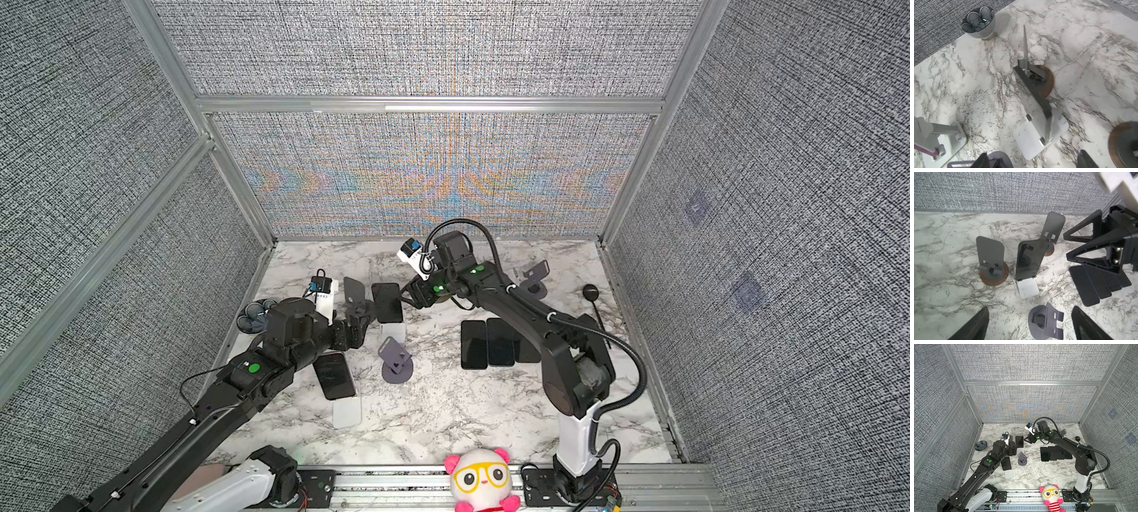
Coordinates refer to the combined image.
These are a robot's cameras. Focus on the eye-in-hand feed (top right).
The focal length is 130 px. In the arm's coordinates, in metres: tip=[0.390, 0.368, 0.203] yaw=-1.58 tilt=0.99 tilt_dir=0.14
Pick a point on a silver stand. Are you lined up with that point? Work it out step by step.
Silver stand: pixel (923, 133)
Going straight down, the gripper lands at: (1048, 161)
Offset right in the picture ≈ -0.212 m
Offset up in the picture ≈ 0.043 m
Picture right, in the arm's axes = (cos(yaw), sin(yaw)) = (cos(-1.58), sin(-1.58)) = (-0.009, -1.000)
Picture up, in the arm's axes = (-sin(yaw), cos(yaw)) = (1.000, -0.009)
Move = offset right × picture right + offset up × picture up = -0.212 × (-0.009, -1.000) + 0.043 × (1.000, -0.009) = (0.045, 0.212) m
New position = tip + move = (0.390, 0.368) + (0.045, 0.212) = (0.435, 0.580) m
Length of the move = √(0.045² + 0.212²) = 0.217 m
Lined up (within 0.02 m)? 0.217 ≥ 0.02, so no
